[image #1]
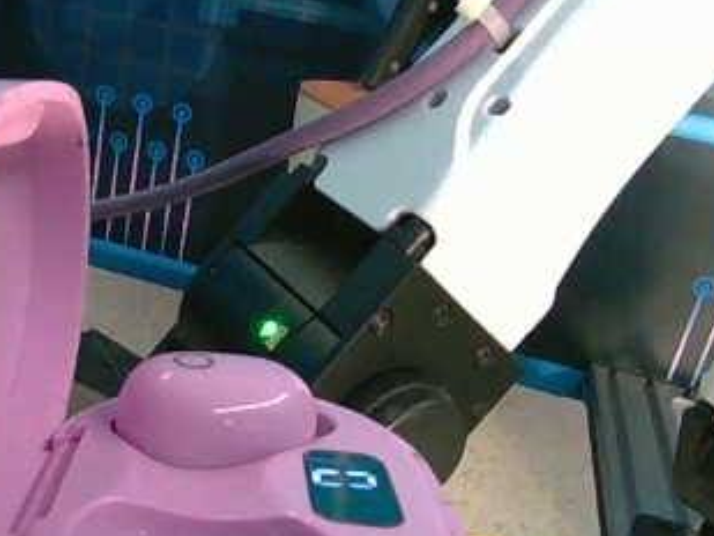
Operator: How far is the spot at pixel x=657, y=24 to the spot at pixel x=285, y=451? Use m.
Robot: about 0.181 meters
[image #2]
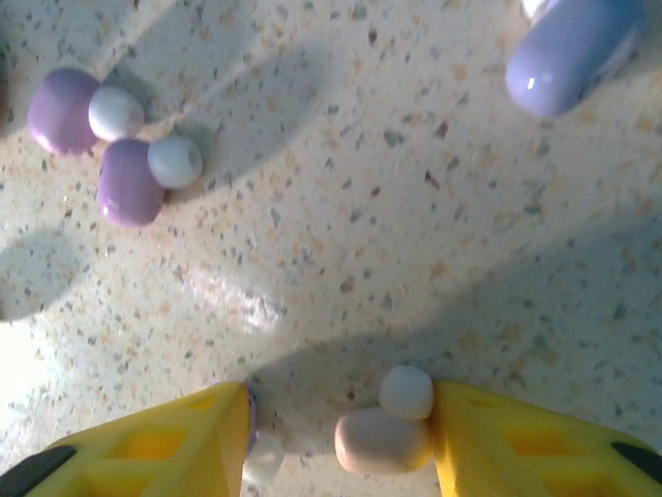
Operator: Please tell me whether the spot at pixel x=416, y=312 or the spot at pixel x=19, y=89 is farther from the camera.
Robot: the spot at pixel x=19, y=89
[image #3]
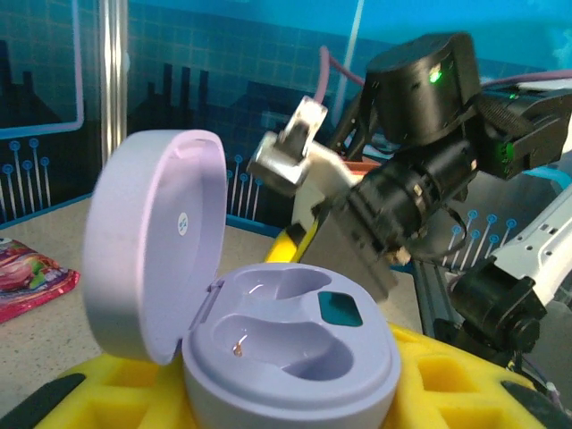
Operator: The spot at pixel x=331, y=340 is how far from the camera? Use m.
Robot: about 0.061 meters
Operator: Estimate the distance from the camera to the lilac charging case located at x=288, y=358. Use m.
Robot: about 0.063 meters
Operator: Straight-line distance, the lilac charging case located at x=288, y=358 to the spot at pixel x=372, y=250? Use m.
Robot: about 0.150 meters
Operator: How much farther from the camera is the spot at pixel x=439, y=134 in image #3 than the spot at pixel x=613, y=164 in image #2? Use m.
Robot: 0.164 meters
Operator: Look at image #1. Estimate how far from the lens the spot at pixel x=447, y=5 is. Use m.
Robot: about 0.619 meters
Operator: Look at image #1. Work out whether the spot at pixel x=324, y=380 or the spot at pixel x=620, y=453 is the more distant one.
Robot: the spot at pixel x=620, y=453
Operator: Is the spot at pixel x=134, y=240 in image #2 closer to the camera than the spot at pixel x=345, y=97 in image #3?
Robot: yes
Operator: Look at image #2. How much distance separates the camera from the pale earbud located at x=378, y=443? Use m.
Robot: about 0.093 meters
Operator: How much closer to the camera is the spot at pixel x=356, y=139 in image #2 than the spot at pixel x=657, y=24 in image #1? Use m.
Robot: 0.143 meters
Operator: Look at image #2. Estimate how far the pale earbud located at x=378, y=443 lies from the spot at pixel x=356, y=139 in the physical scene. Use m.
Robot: about 0.069 meters
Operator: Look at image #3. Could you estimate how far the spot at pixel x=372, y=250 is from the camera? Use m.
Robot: about 0.204 meters
